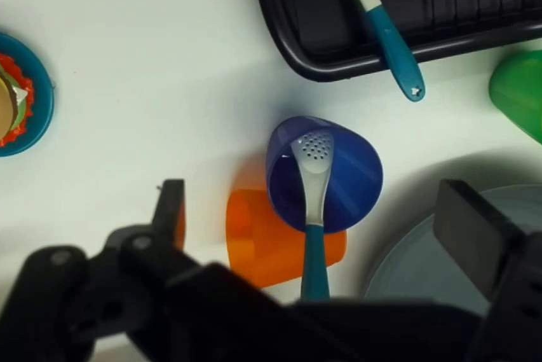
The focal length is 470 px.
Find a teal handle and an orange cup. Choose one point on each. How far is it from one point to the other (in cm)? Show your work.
Teal handle: at (399, 56), depth ≈ 32.2 cm
Orange cup: at (266, 244), depth ≈ 33.3 cm
Offset across the image ≈ 16.0 cm
Depth offset = 33.3 - 32.2 = 1.1 cm
Distance = √(offset across the image² + depth offset²) = √(16.0² + 1.1²) = 16.0 cm
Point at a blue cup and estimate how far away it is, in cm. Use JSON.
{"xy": [357, 173], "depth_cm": 34.0}
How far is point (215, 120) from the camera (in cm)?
37.5
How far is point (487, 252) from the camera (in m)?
0.130
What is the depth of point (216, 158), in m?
0.385
